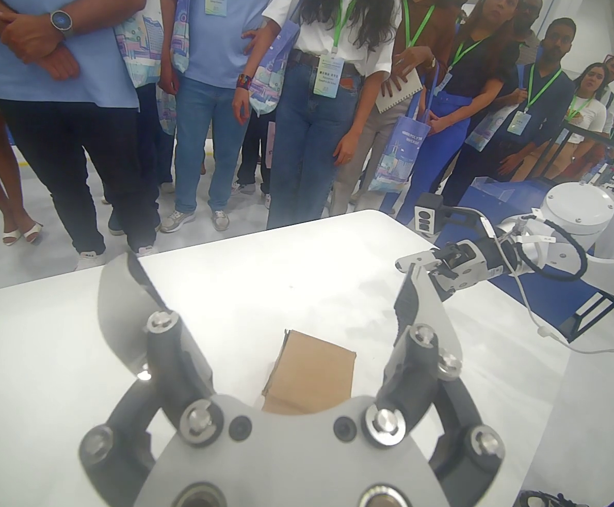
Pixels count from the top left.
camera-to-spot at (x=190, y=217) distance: 166 cm
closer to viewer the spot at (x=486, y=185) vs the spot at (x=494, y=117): the spot at (x=486, y=185)
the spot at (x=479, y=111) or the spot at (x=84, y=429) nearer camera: the spot at (x=84, y=429)
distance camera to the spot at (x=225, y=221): 167 cm
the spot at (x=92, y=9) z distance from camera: 56 cm
